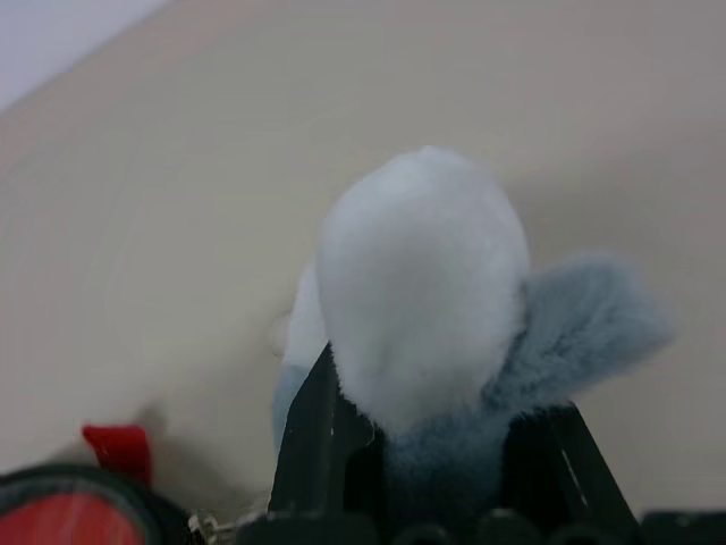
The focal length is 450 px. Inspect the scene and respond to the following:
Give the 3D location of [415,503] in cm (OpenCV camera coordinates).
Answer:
(0.8, 3.2, 6.1)

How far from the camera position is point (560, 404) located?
61mm

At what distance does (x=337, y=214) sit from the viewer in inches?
2.73

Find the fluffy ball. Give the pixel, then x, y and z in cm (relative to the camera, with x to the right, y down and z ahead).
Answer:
(425, 295), at (0.9, 0.3, 6.0)

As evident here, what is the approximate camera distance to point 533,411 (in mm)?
60

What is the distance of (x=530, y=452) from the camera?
6.1cm

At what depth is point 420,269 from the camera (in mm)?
60

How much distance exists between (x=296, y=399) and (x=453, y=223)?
0.109ft

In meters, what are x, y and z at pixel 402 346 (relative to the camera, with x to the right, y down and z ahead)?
(0.006, 0.010, 0.060)

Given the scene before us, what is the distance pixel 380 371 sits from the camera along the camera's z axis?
61 mm

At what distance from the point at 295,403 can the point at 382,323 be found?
1.7 cm

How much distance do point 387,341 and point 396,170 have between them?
0.028 m

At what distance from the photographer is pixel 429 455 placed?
6.0cm

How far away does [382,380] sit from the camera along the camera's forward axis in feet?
0.199
